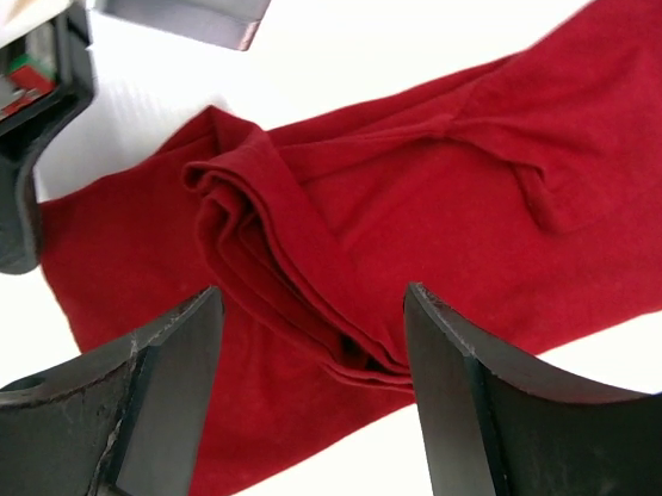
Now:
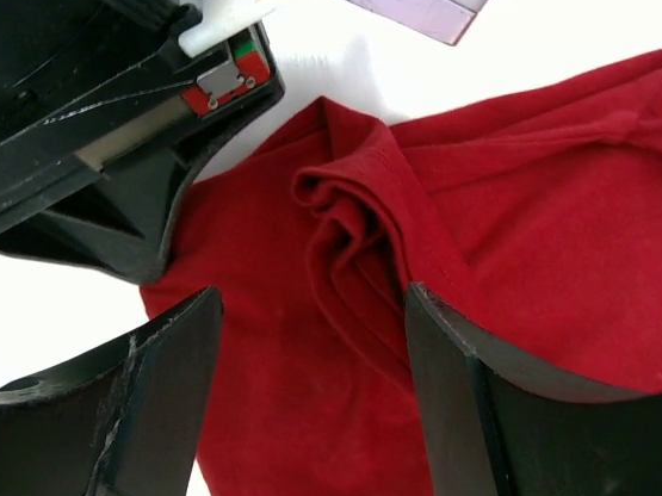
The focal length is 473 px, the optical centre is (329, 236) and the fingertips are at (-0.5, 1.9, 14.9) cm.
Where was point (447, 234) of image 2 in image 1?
[317, 215]
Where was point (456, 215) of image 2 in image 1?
[323, 199]
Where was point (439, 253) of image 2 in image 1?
[310, 230]
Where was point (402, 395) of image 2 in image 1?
[295, 350]
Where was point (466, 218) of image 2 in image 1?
[332, 202]
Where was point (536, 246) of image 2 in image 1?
[388, 221]
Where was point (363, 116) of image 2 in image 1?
[243, 121]
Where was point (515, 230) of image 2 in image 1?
[371, 210]
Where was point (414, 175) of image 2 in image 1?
[287, 168]
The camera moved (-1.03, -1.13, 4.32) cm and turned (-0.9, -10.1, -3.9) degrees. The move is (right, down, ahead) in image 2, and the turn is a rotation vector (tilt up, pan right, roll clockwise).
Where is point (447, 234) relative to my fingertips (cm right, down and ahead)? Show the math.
In image 1: (317, 215)
Lens distortion: small
Corrected for the turn = (317, 215) rotated by (0.9, 10.1, 3.9) degrees = (403, 209)
Disparity in x = 403 - 447 = -44 px
Pixels from centre = 403 - 329 = 74 px
Depth = (focal length × move right - pixels from centre × move ahead) / disparity = (473 × (-1.03) - 74 × 4.32) / (-44) = (-487.19 - 319.68) / (-44) = -806.87 / (-44) = 18.3 cm
Right of the camera = (x - centre x) × depth / focal length = (447 - 329) × 18.3 / 473 = 4.6 cm
Down from the camera = (y - centre y) × depth / focal length = (234 - 236) × 18.3 / 473 = -0.1 cm
Offset = (right, down, depth) - fingertips = (4.6, -0.1, 18.3) - (-0.5, 1.9, 14.9) = (5.1, -2.0, 3.4) cm
Is that point where the fingertips would close? no
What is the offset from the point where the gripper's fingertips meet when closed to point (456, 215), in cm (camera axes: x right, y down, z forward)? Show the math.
In image 1: (323, 199)
Lens distortion: small
Corrected for the turn = (323, 199) rotated by (0.9, 10.1, 3.9) degrees = (410, 193)
Disparity in x = 410 - 456 = -46 px
Pixels from centre = 410 - 329 = 81 px
Depth = (focal length × move right - pixels from centre × move ahead) / disparity = (473 × (-1.03) - 81 × 4.32) / (-46) = (-487.19 - 349.92) / (-46) = -837.11 / (-46) = 18.2 cm
Right of the camera = (x - centre x) × depth / focal length = (456 - 329) × 18.2 / 473 = 4.9 cm
Down from the camera = (y - centre y) × depth / focal length = (215 - 236) × 18.2 / 473 = -0.8 cm
Offset = (right, down, depth) - fingertips = (4.9, -0.8, 18.2) - (-0.5, 1.9, 14.9) = (5.4, -2.7, 3.3) cm
Is that point where the fingertips would close? no
